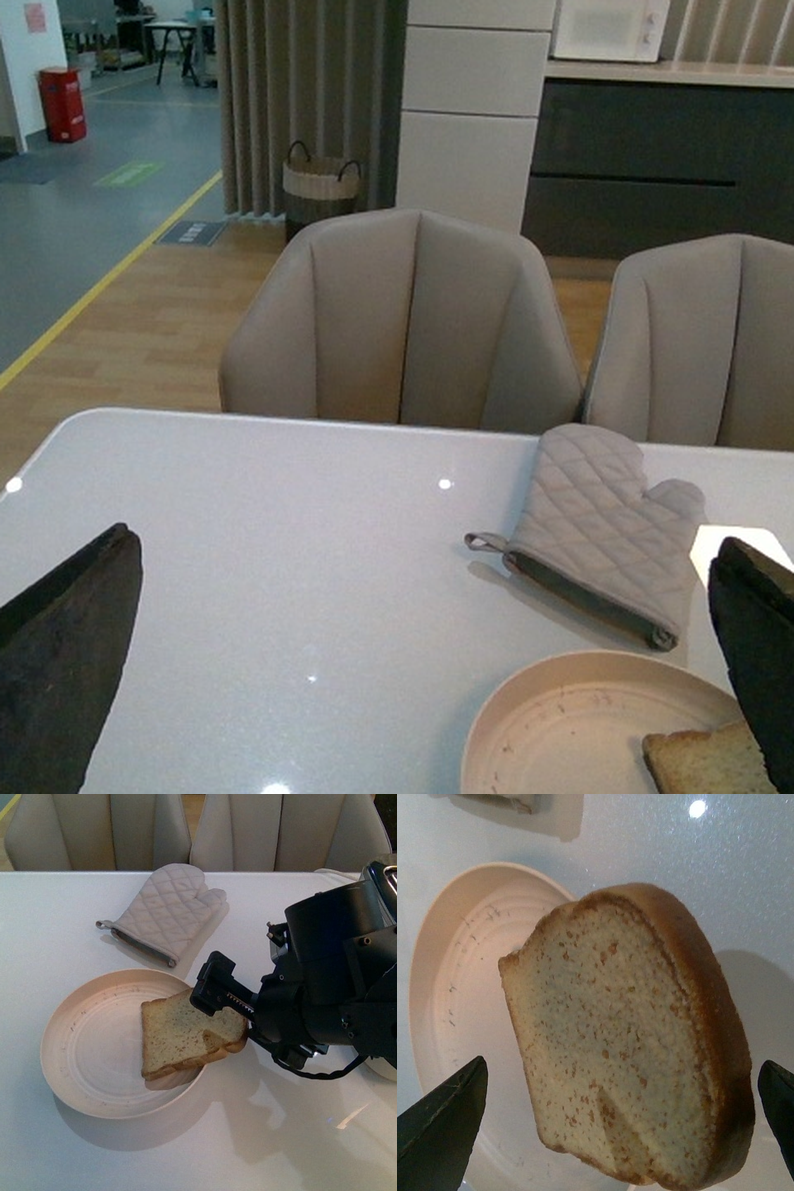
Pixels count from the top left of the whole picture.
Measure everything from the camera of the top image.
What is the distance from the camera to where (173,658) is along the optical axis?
0.490 meters

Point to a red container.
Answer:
[63,104]

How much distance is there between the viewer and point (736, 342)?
900 millimetres

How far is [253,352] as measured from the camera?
2.829 feet

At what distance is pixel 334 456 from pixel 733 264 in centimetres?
55.9

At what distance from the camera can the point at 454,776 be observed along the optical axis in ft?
1.402

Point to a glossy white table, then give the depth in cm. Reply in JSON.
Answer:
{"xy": [307, 556], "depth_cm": 59.5}

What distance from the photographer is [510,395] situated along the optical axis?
0.897 m

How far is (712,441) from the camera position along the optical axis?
36.88 inches

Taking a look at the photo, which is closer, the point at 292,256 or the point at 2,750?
the point at 2,750

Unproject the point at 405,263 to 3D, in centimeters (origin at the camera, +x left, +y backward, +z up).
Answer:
(-0.9, -88.9, 17.1)

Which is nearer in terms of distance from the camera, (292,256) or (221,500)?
(221,500)

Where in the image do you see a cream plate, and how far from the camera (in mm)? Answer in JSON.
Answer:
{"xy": [565, 744], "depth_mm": 441}

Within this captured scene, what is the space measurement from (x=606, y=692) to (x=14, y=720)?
1.566 ft

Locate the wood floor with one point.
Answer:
(133,356)

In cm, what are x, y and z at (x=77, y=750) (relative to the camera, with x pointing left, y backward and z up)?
(3.9, -8.1, -4.3)

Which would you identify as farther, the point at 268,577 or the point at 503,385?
the point at 503,385

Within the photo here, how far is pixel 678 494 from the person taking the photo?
656 millimetres

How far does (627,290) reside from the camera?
0.873 m

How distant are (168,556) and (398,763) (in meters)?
0.268

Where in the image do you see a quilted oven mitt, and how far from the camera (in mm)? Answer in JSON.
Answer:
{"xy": [603, 518], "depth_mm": 615}

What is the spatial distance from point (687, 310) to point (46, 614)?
90.9cm

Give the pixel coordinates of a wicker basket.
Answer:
(318, 175)
